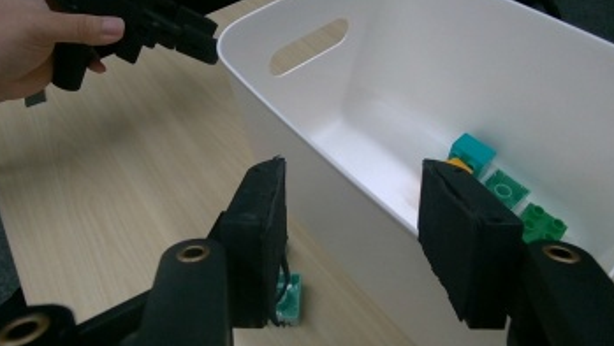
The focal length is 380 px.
depth to point [145, 267] ... 12.3 inches.
lens-to-point [277, 53] distance ... 18.5 inches.
point [83, 139] ↔ point [481, 294] distance ... 16.8 inches.
point [143, 86] depth ... 17.6 inches.
point [243, 259] z-depth ... 2.9 inches.
nearest pick (point [398, 76], point [481, 294]) ... Point [481, 294].
point [83, 139] depth ... 15.9 inches.
point-to-point distance point [398, 76]–point [143, 86] ... 11.4 inches.
